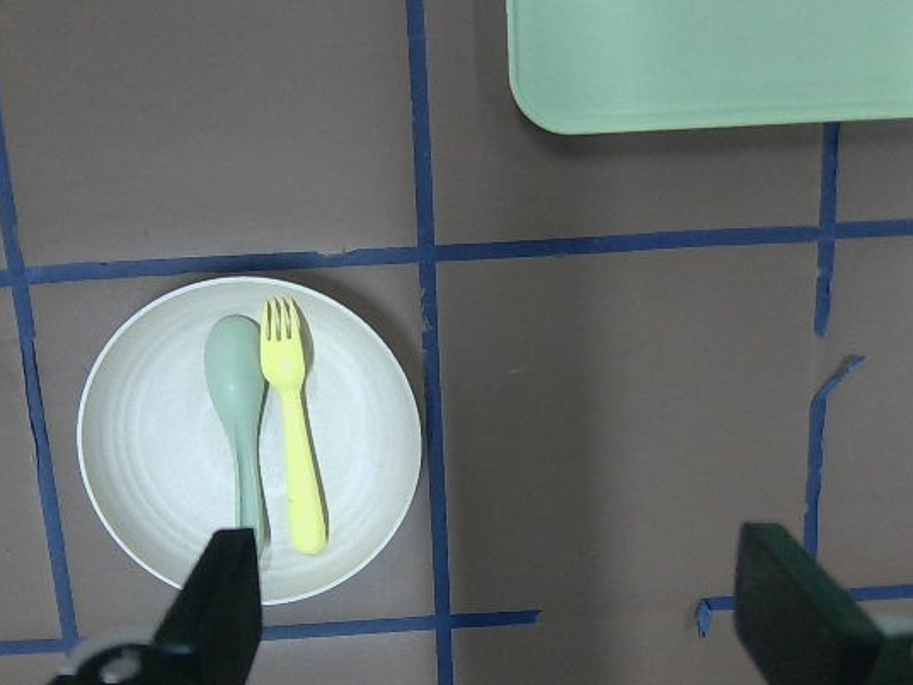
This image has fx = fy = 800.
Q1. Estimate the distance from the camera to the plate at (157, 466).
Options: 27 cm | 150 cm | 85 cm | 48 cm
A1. 48 cm

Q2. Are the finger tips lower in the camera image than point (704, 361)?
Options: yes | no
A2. yes

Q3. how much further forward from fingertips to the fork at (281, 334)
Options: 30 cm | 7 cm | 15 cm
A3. 30 cm

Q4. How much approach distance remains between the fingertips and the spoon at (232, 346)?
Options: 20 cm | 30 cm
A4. 30 cm

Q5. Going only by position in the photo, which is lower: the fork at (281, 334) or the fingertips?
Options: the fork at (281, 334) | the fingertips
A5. the fingertips

